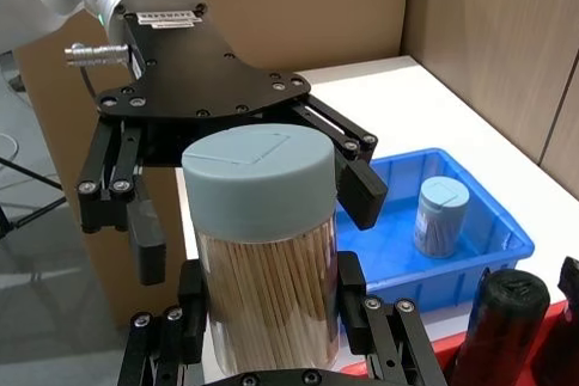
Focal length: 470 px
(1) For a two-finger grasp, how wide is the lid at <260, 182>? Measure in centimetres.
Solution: ~4.4 cm
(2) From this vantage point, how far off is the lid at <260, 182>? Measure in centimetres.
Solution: ~12.9 cm
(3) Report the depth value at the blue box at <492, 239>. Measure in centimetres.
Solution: ~50.9 cm
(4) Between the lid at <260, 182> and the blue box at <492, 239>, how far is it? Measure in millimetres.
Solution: ~470 mm
